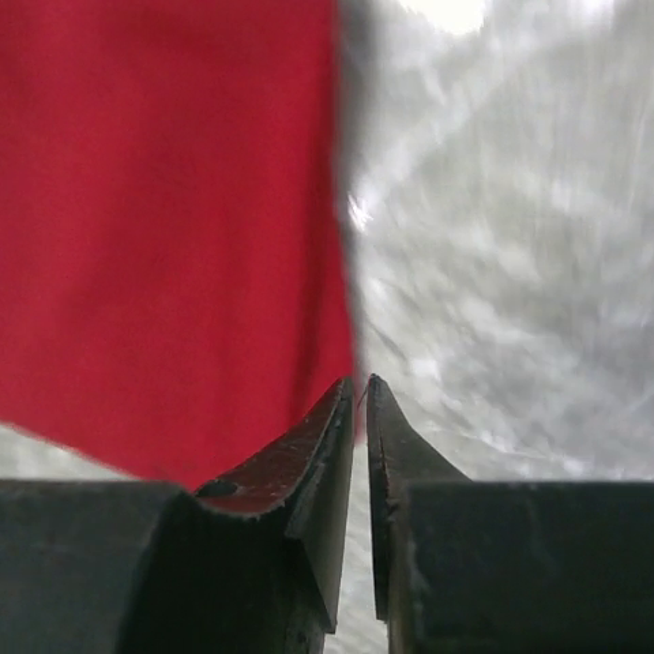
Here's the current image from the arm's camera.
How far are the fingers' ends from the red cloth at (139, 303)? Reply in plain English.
The gap between the jaw tips and the red cloth at (139, 303) is about 5.0 in.
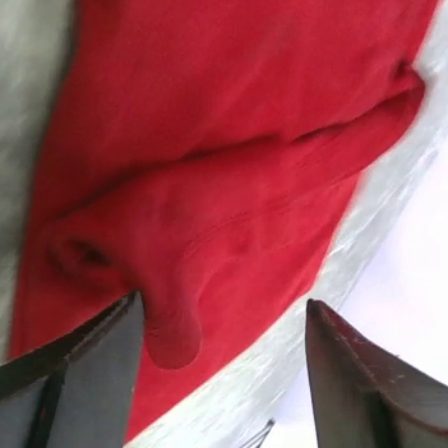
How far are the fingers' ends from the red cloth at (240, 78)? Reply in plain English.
The gap between the jaw tips and the red cloth at (240, 78) is about 3.3 in.
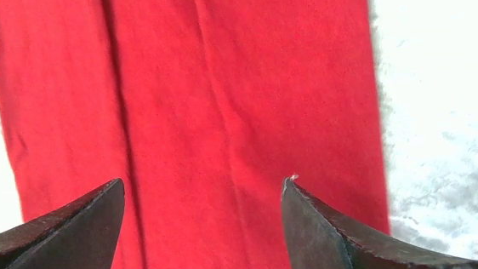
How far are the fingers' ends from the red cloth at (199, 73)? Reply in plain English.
The gap between the jaw tips and the red cloth at (199, 73) is about 3.3 in.
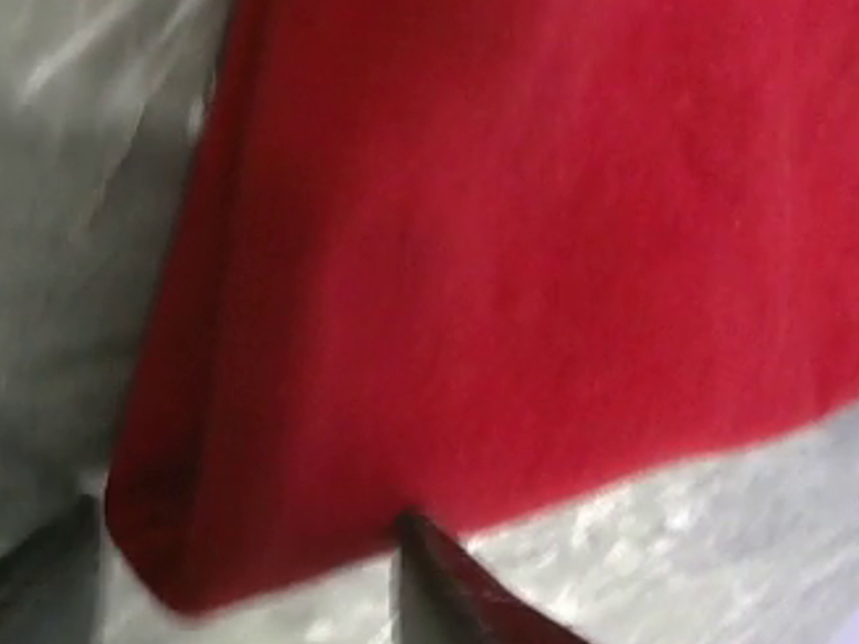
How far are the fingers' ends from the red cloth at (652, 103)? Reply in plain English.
The gap between the jaw tips and the red cloth at (652, 103) is about 3.5 in.
